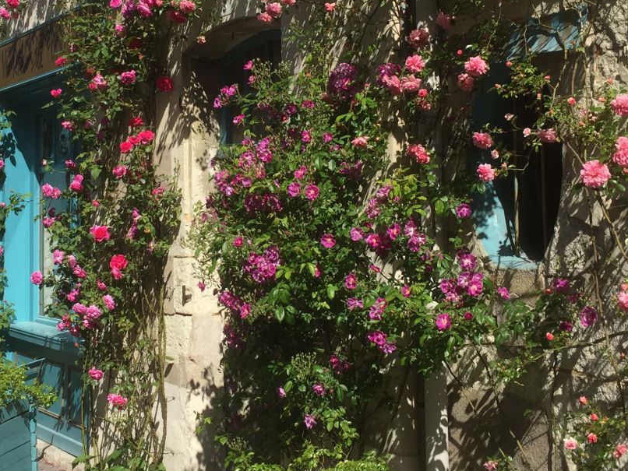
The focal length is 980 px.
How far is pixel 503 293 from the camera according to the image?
365 cm

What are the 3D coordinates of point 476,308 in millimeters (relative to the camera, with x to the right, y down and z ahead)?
(577, 257, 3607)

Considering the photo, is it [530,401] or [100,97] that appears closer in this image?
[530,401]

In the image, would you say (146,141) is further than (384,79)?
Yes

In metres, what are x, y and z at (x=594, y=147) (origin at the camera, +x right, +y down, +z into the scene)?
(0.90, -0.29, 3.23)

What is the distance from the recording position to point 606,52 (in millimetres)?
3261

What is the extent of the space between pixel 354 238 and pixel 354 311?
28cm

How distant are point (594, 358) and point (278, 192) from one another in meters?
1.37

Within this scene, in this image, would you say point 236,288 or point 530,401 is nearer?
point 530,401

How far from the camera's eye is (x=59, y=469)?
6663 mm

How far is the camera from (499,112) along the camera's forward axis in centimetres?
386

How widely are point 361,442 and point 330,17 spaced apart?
1849mm

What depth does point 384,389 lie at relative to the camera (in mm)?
4145

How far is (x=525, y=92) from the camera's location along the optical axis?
11.3 feet

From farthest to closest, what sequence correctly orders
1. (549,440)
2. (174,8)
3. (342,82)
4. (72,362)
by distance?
(72,362), (174,8), (342,82), (549,440)

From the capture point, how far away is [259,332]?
4.37 metres

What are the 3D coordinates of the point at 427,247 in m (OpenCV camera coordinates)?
(0.42, 0.04, 3.76)

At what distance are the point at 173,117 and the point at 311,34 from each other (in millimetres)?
1402

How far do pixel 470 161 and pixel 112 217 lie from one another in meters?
2.66

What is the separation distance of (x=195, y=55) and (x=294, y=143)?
151cm

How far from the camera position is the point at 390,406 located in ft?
13.6

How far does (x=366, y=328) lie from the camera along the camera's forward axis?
3817mm

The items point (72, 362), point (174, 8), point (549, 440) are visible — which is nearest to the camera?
point (549, 440)
